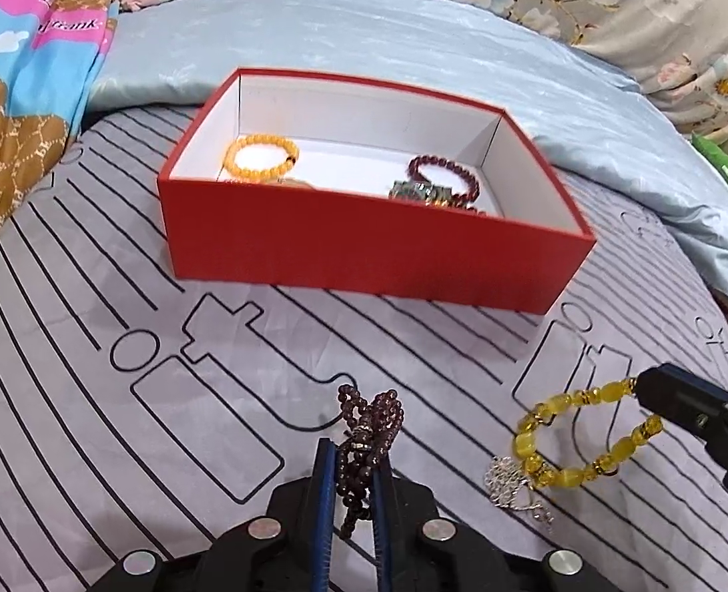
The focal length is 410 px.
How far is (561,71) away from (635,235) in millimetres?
632

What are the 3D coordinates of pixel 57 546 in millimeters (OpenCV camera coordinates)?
(-126, 98, 108)

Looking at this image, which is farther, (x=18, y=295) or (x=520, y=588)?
(x=18, y=295)

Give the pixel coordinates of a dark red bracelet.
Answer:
[446, 175]

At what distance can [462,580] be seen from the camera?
2.29 inches

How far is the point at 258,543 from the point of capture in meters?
0.067

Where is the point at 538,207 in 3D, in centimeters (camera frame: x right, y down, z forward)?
(12.0, -6.3, 26.2)

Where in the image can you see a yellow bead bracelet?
(570, 438)

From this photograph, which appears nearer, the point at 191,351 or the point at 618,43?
the point at 191,351

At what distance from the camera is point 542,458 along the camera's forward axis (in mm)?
180

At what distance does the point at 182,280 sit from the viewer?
0.211m

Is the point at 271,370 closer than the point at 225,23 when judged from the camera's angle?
Yes

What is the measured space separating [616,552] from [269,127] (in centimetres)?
38.6

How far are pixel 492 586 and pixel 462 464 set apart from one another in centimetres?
12.1

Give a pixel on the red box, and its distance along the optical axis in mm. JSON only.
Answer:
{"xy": [370, 246], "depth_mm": 200}

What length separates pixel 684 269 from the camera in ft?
1.153

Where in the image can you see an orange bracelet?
(261, 156)

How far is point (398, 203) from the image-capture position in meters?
0.180

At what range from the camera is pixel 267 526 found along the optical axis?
2.87 inches

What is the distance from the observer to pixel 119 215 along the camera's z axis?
0.773 feet

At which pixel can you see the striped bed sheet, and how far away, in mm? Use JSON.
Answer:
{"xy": [51, 442], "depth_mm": 135}

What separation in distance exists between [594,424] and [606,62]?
3.986ft

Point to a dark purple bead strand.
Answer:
[368,438]
